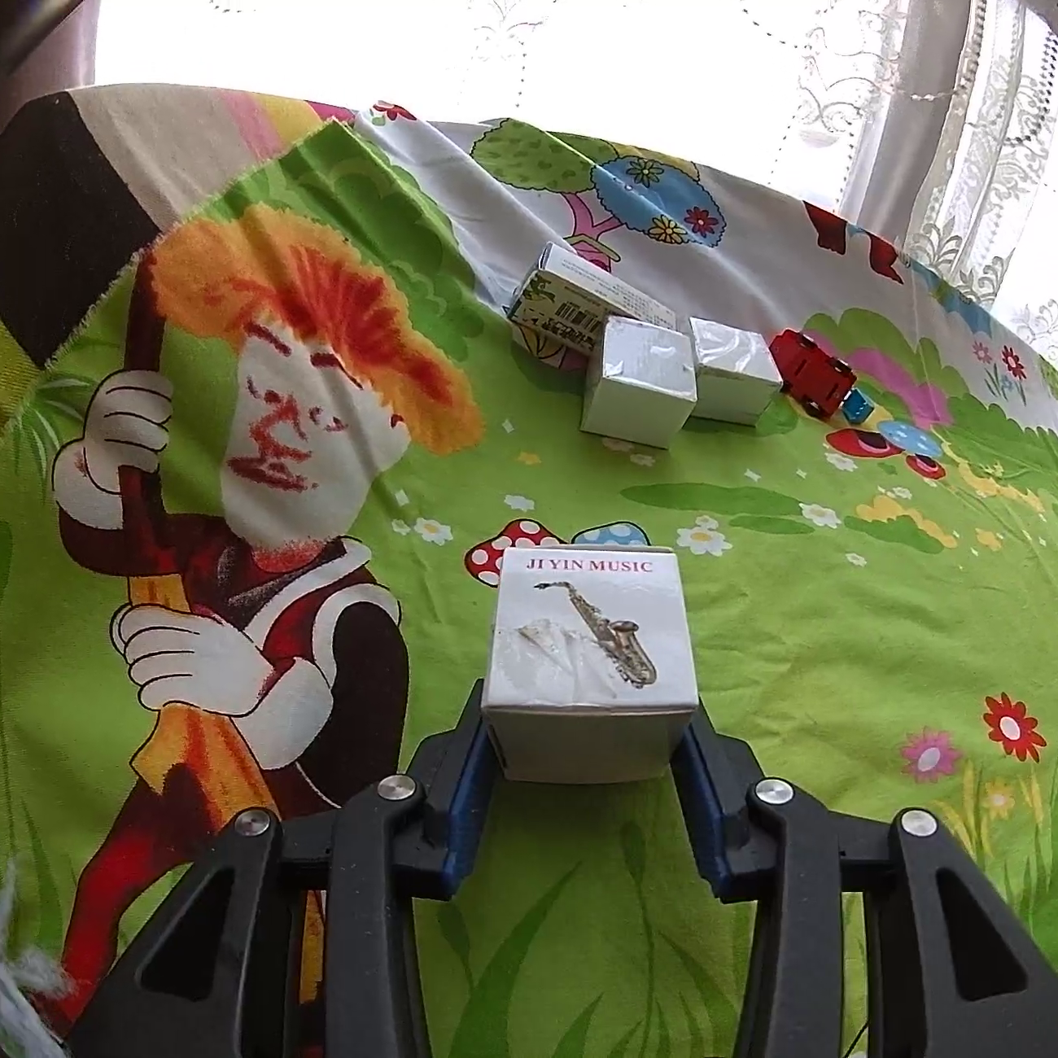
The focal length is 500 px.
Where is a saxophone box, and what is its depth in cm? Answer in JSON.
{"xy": [588, 688], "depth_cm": 8.9}
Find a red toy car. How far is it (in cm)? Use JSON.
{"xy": [819, 380], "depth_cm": 25.4}
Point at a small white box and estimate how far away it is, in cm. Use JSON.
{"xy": [642, 395], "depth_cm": 18.9}
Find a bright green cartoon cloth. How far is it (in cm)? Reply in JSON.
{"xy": [968, 604], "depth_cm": 17.7}
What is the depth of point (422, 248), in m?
0.167
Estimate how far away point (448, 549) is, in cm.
15.8
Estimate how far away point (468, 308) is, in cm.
19.0
